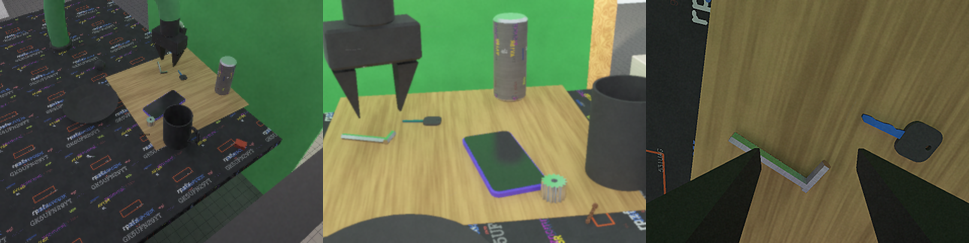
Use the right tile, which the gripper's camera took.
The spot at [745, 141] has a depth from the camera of 13.2 cm.
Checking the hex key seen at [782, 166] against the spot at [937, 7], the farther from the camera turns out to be the hex key seen at [782, 166].
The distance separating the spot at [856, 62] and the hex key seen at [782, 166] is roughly 8.6 cm.
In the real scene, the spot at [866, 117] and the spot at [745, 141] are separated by 8.4 cm, point to point.
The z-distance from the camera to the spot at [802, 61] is 11.7 cm.
